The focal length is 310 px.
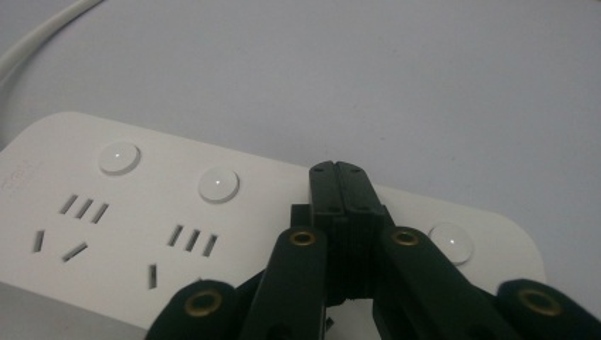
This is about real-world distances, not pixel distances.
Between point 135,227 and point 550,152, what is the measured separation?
20.8 centimetres

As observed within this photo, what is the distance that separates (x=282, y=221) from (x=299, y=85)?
10.7 centimetres

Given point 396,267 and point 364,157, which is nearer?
point 396,267

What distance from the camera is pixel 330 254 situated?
0.077m

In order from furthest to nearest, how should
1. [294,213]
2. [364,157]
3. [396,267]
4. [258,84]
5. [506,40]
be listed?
[506,40] > [258,84] > [364,157] > [294,213] > [396,267]

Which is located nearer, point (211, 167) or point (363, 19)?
point (211, 167)

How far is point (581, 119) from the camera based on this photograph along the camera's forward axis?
0.183 metres

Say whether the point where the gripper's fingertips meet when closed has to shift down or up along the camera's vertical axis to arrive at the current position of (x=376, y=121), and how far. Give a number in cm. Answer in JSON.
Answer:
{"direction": "up", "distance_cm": 3.5}

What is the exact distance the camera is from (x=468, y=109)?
0.604 ft

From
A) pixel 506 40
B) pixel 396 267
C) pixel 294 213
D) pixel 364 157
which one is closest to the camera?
pixel 396 267

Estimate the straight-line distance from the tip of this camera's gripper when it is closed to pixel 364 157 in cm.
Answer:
5.8

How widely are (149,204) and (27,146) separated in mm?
61

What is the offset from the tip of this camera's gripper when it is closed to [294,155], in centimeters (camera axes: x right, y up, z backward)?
(-1.2, 1.4, -5.1)

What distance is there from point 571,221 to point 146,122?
22.3 cm

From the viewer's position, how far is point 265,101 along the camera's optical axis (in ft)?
0.600

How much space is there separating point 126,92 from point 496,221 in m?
0.199

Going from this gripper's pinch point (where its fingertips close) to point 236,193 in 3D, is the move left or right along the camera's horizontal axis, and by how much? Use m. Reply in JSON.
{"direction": "left", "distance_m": 0.033}

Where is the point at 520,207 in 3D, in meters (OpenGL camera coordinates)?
(0.108, -0.019, -0.150)

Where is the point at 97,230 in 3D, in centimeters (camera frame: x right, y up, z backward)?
(-7.0, -2.1, -10.6)

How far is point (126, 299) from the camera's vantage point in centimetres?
9.4

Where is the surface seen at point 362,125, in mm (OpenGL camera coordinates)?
(35, 25, -175)

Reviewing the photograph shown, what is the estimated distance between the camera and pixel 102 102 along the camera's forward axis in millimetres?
177

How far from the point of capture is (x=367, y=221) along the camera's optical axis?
76mm

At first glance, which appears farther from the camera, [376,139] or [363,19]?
[363,19]

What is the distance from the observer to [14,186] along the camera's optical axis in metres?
0.113

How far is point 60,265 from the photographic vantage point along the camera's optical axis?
9.9cm

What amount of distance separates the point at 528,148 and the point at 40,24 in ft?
1.064
